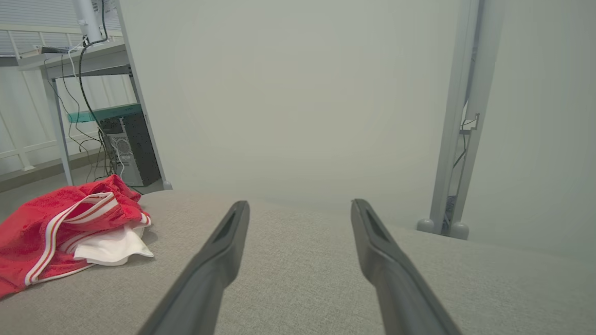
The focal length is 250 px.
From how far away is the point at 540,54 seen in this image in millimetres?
453

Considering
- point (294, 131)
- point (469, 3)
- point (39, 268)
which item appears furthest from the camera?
point (294, 131)

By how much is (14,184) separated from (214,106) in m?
2.253

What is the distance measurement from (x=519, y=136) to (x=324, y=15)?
48.5 cm

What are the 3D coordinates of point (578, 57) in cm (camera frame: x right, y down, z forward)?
(48.8, -19.3, 42.7)

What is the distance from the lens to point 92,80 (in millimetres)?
1865

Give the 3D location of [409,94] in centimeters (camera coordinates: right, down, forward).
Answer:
(24.3, -15.9, 56.3)

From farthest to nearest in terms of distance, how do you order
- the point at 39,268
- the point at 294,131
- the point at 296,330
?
the point at 294,131, the point at 39,268, the point at 296,330

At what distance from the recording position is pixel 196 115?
2.781ft

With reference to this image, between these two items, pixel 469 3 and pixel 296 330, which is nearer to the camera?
pixel 296 330

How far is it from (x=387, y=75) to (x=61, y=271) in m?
0.657

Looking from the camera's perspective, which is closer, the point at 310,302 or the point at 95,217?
the point at 310,302

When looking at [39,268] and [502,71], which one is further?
[502,71]

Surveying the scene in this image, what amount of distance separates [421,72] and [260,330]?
558 millimetres

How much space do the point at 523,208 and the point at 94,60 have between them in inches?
57.85

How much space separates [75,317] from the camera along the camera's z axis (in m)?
0.242

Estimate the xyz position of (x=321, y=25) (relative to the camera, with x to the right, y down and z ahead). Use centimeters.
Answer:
(5.4, -32.4, 60.1)

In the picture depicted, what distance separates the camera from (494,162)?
53.3 centimetres

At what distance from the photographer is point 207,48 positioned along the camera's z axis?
75.1 cm

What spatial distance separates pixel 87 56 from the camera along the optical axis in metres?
0.979

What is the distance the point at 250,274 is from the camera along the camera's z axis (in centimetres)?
28.5

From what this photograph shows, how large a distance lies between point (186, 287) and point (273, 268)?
245mm

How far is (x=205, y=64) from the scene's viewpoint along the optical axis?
77.1 centimetres
